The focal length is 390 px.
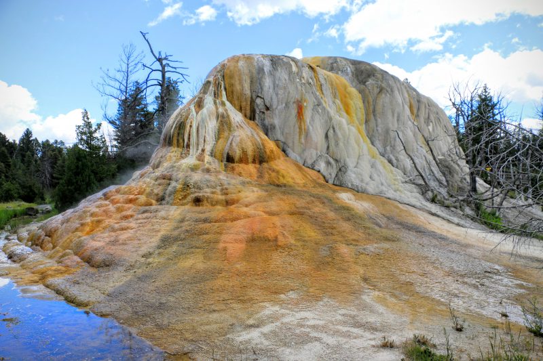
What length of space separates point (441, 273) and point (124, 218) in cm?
642

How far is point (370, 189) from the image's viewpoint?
11469mm

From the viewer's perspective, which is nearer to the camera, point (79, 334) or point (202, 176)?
point (79, 334)

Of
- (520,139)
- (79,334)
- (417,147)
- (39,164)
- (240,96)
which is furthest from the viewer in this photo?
(39,164)

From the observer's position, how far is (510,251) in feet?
27.7

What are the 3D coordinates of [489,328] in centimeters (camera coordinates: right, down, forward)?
(268, 182, 483)

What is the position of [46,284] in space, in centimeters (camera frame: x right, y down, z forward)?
(-390, 181, 680)

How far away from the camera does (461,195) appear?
13719 millimetres

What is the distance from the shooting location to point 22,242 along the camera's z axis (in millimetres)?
10617

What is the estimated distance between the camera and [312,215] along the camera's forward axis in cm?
870

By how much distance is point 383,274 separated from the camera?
6.70m

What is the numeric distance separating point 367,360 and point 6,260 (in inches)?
337

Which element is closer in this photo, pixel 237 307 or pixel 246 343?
pixel 246 343

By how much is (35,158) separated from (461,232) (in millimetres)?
52346

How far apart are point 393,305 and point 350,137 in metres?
7.86

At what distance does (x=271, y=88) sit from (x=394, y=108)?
4.83m

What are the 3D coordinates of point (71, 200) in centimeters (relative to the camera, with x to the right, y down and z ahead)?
(-911, 93, 1789)

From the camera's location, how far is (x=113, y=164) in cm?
2042

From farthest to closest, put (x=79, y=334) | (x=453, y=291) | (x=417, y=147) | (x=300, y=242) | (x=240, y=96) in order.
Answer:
1. (x=417, y=147)
2. (x=240, y=96)
3. (x=300, y=242)
4. (x=453, y=291)
5. (x=79, y=334)

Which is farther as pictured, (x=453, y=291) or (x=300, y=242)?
(x=300, y=242)

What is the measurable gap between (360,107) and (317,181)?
4371 mm

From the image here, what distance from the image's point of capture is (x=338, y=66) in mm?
15094

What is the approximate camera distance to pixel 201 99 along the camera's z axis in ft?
37.8
